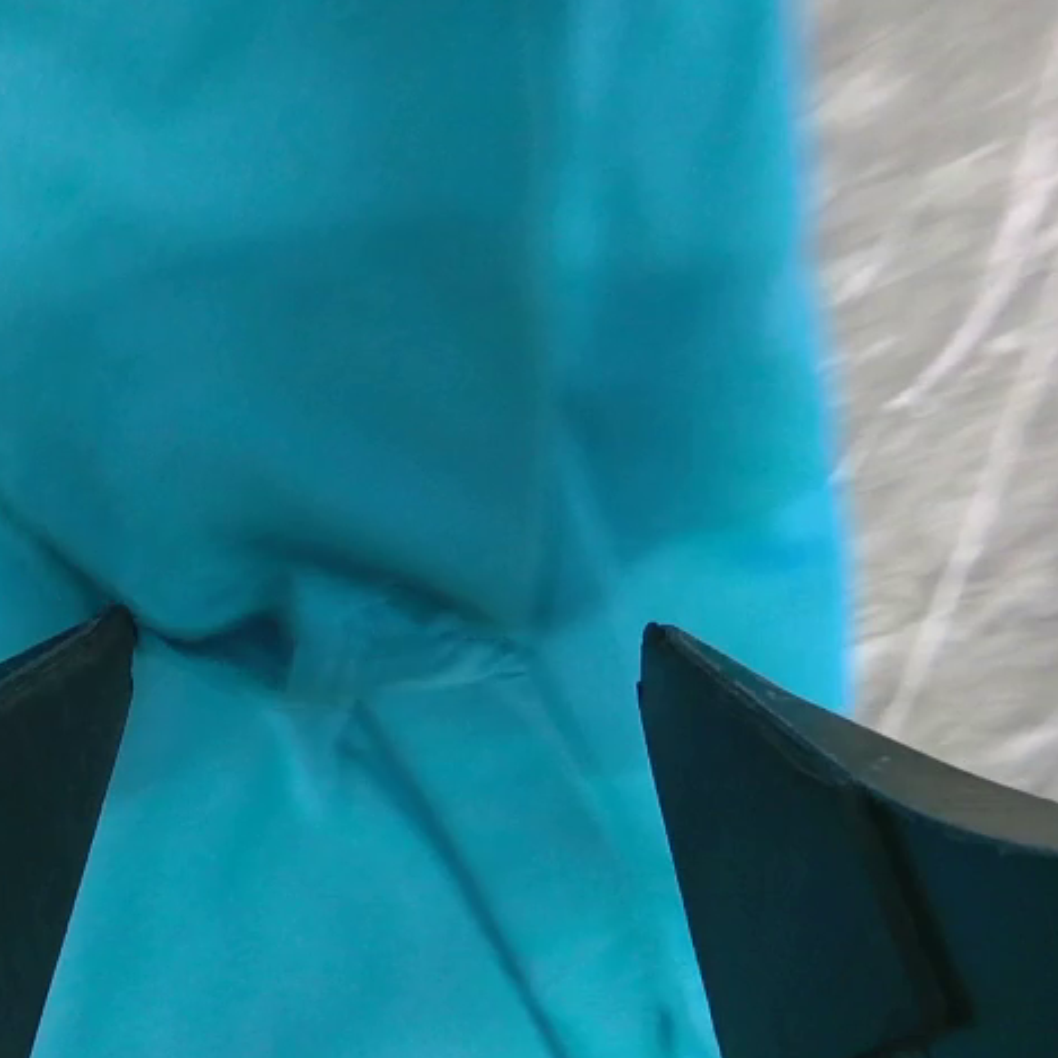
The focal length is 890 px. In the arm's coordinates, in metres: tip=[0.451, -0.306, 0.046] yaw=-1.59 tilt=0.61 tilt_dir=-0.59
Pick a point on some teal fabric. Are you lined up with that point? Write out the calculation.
Teal fabric: at (359, 330)
Spot straight below the gripper: (338, 572)
Error right in the picture ~ 0.005 m
Error up in the picture ~ 0.046 m
Picture right, in the arm's axes = (cos(yaw), sin(yaw)) = (cos(-1.59), sin(-1.59)) = (-0.019, -1.000)
Picture up, in the arm's axes = (-sin(yaw), cos(yaw)) = (1.000, -0.019)
Move = error right * picture right + error up * picture up = 0.005 * (-0.019, -1.000) + 0.046 * (1.000, -0.019) = (0.046, -0.006) m
Target = tip + move = (0.451, -0.306) + (0.046, -0.006) = (0.497, -0.312) m
Length of the move = sqrt(0.046**2 + (-0.006)**2) = 0.046 m
Lined up (within 0.02 m)? 0.046 >= 0.02, so no
